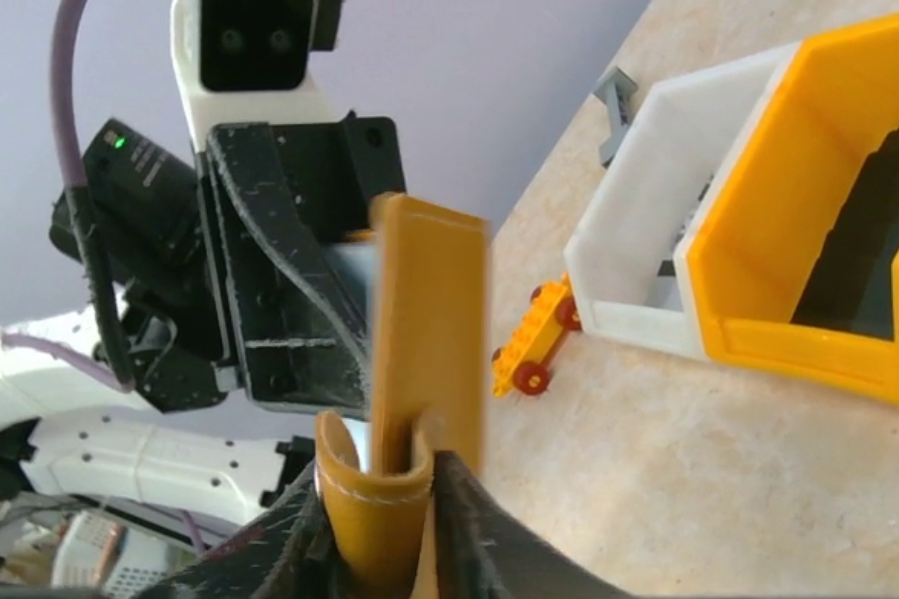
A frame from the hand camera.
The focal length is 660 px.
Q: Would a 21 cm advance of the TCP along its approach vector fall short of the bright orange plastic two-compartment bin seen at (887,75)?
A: Yes
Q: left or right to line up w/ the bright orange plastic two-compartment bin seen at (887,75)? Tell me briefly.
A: Going by the photo, right.
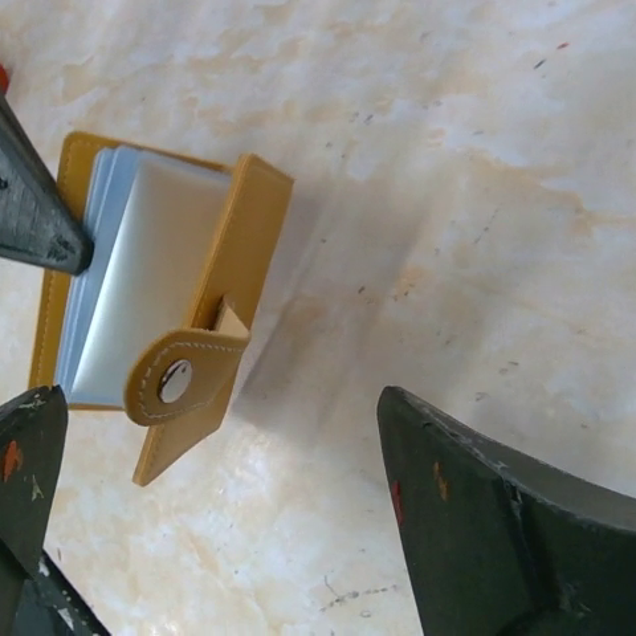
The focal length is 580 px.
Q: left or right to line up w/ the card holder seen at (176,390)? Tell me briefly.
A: Going by the photo, left.
